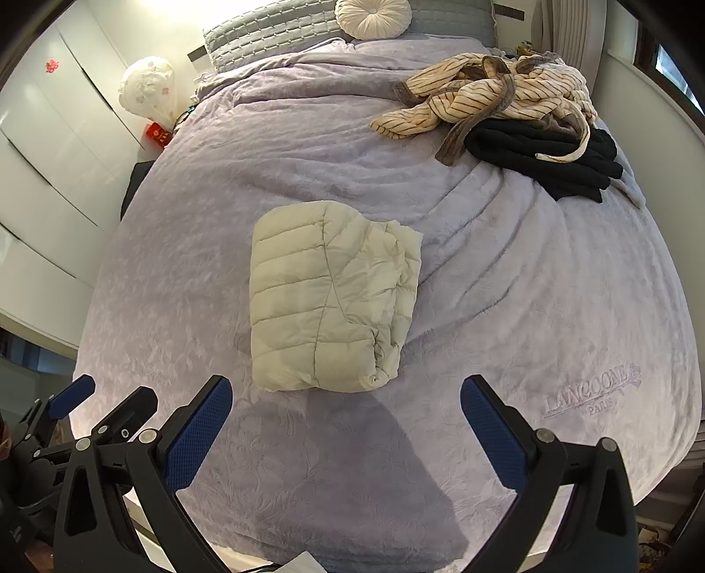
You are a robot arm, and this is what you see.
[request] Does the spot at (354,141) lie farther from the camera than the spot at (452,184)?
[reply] yes
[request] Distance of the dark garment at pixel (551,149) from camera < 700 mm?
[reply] yes
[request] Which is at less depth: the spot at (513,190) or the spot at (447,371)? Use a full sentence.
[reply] In the depth comparison of the spot at (513,190) and the spot at (447,371), the closer one is the spot at (447,371).
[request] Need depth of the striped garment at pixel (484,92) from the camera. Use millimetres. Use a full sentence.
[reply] The scene depth at the striped garment at pixel (484,92) is 387 mm.
